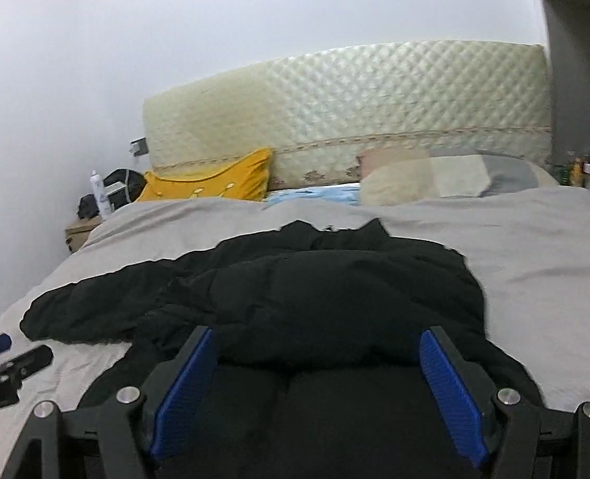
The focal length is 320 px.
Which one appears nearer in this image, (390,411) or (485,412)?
(485,412)

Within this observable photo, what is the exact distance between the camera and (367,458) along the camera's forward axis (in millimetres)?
222

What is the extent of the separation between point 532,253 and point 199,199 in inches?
37.71

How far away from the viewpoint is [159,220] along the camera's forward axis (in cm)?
102.8

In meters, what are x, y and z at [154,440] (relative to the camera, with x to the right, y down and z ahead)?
(-0.036, 0.049, 0.062)

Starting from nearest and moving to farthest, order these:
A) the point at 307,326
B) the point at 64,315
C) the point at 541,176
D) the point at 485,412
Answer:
1. the point at 485,412
2. the point at 307,326
3. the point at 64,315
4. the point at 541,176

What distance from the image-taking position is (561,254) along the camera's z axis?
0.467 meters

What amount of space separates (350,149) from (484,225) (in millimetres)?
673

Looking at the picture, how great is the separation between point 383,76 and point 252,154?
0.580 metres

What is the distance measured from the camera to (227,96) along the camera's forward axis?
121.5 cm

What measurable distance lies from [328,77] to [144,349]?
3.528 feet

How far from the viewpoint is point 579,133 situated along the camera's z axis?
868 mm

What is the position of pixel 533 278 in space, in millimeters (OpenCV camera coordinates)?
(409, 66, 441)

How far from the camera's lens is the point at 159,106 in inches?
51.64

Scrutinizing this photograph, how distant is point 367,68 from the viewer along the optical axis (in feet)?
3.401

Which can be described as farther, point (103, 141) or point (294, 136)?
point (103, 141)

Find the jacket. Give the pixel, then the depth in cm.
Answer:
(321,299), 36.3 cm

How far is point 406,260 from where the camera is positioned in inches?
15.95
